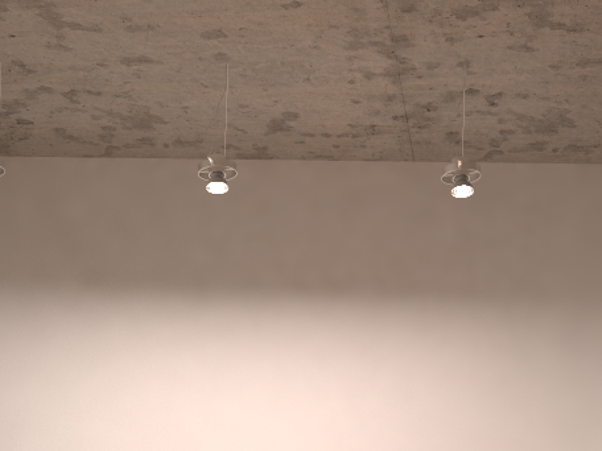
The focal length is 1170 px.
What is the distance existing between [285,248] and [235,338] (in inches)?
16.6

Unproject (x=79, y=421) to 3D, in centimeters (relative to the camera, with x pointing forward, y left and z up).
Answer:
(468, 89, -79)

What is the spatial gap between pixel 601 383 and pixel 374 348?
35.2 inches

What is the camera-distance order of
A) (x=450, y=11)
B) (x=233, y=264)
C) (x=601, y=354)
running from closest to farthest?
(x=450, y=11) → (x=601, y=354) → (x=233, y=264)

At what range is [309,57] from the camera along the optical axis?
4062mm

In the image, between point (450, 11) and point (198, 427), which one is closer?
point (450, 11)

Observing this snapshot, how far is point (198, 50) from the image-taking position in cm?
409

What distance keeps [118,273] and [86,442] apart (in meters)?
0.71

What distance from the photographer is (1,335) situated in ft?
15.9

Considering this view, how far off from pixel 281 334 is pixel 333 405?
1.19 ft

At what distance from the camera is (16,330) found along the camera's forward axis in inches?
191

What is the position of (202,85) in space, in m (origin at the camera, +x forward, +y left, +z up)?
(4.33, 0.35, 0.50)

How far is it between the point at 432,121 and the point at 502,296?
74 centimetres

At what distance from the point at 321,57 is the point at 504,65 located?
2.04 feet

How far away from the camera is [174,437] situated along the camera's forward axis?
4.59 meters

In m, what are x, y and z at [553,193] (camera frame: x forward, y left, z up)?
(4.68, -1.02, 0.13)

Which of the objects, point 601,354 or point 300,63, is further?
point 601,354

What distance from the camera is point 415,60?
4013mm

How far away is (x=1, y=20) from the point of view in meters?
4.01

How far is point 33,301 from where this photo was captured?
4887 millimetres

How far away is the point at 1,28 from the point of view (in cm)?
406

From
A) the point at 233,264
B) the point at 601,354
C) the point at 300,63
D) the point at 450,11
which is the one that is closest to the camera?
the point at 450,11

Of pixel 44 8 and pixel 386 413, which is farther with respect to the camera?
pixel 386 413
